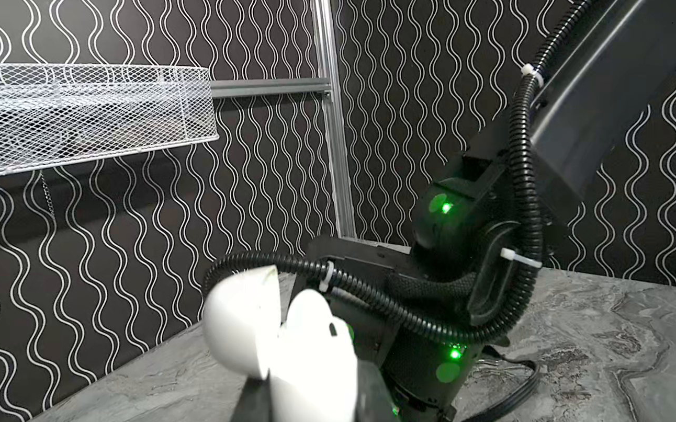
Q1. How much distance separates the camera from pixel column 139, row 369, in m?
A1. approximately 0.535m

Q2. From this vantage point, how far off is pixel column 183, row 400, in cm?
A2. approximately 46.4cm

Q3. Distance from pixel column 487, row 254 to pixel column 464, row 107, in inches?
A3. approximately 24.5in

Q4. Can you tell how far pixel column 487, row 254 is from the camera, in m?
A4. approximately 0.197m

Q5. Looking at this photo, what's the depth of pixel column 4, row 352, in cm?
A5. approximately 46.5cm

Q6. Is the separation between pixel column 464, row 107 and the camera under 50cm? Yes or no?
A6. no

